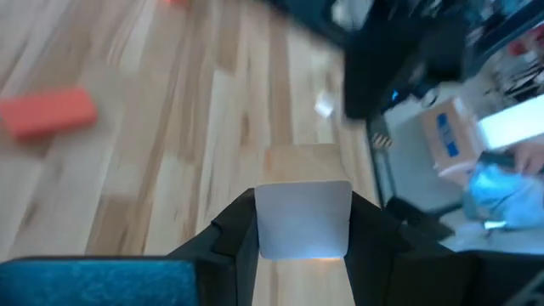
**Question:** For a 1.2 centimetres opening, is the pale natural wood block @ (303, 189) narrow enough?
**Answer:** No.

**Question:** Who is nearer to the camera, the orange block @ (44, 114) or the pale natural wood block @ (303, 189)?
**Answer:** The pale natural wood block, by the look of it.

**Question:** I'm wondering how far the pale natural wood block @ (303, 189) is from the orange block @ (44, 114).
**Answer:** They're about 23.9 centimetres apart.

